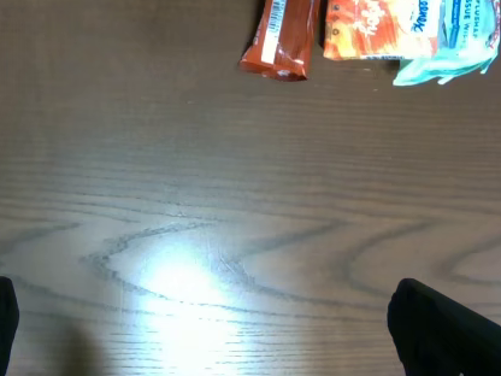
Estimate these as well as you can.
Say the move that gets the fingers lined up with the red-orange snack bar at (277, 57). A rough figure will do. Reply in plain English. 2 inches to the right and 1 inch up in the gripper frame.
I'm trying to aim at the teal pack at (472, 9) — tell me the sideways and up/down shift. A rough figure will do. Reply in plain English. 7 inches to the right and 2 inches up, then it's aligned.
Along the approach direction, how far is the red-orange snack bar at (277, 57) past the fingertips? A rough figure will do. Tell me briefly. Around 9 inches forward.
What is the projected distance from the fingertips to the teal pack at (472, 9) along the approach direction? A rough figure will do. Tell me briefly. 8 inches.
